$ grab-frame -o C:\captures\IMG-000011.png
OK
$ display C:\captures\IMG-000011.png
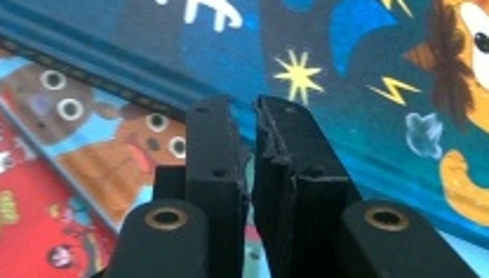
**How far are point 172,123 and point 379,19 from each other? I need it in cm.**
8.6 cm

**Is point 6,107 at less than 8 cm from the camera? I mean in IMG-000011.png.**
no

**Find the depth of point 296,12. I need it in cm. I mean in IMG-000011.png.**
17.1 cm

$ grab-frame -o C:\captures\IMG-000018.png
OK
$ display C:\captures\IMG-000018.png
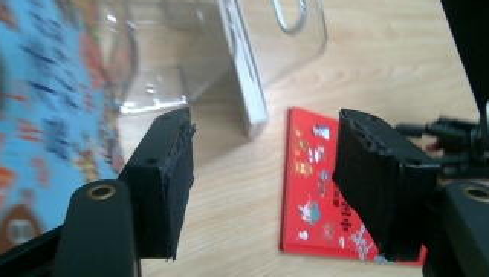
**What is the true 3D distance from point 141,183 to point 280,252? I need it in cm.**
33.9 cm

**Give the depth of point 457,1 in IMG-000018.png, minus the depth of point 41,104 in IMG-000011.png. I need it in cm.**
118.1 cm

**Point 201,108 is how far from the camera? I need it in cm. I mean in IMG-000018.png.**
37.5 cm

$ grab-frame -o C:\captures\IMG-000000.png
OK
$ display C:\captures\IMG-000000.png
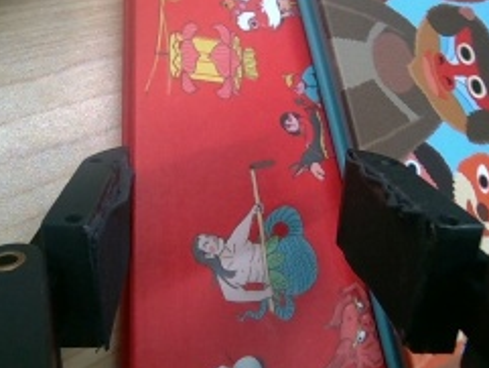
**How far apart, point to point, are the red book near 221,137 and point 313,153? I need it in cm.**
2.7 cm

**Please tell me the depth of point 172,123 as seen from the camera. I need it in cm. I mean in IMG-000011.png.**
14.6 cm

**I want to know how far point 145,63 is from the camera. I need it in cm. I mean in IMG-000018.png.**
35.5 cm

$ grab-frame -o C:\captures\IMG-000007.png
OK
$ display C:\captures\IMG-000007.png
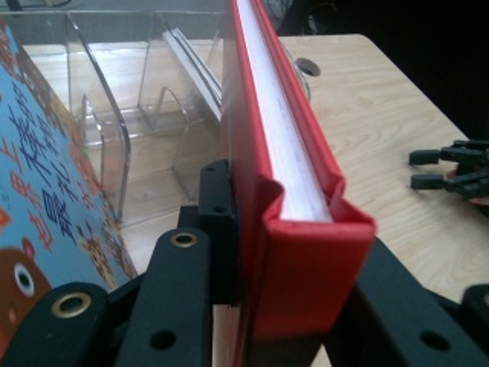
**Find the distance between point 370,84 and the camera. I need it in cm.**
64.9 cm

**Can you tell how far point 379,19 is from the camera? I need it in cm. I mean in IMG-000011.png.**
18.4 cm

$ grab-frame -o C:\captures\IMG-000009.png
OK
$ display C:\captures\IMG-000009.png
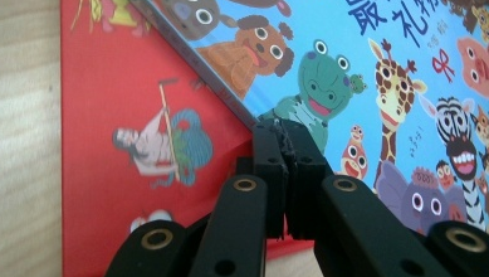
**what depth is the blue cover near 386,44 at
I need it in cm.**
14.9 cm

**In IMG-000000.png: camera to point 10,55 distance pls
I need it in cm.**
10.2 cm

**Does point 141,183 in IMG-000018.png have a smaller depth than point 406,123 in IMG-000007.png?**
yes

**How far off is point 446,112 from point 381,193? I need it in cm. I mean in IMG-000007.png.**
111.0 cm

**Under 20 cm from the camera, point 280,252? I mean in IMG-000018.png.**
no

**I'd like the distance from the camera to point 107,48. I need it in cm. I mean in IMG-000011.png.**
14.1 cm

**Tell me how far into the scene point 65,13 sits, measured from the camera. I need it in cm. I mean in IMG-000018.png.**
23.0 cm

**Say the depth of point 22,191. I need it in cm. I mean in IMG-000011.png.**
13.5 cm

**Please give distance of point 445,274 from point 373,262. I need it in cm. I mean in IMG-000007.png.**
44.3 cm

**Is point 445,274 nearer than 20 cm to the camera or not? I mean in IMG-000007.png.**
no

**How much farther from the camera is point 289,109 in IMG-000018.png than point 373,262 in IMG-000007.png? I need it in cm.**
36.3 cm

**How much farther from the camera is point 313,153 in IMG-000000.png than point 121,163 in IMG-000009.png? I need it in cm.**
3.2 cm

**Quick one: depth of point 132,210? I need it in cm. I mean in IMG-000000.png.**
9.9 cm

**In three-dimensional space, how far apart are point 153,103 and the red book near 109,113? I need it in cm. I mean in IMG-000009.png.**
1.5 cm

